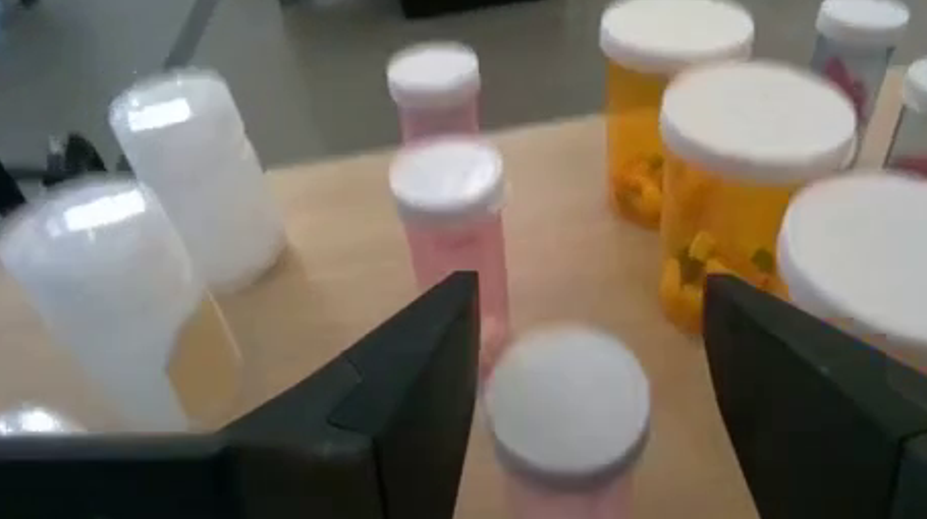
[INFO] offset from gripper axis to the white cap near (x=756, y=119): Right: 4.2 centimetres and up: 1.7 centimetres.
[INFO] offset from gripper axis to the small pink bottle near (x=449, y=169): Left: 3.0 centimetres and up: 0.6 centimetres.
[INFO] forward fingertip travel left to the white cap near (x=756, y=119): 5.5 centimetres.
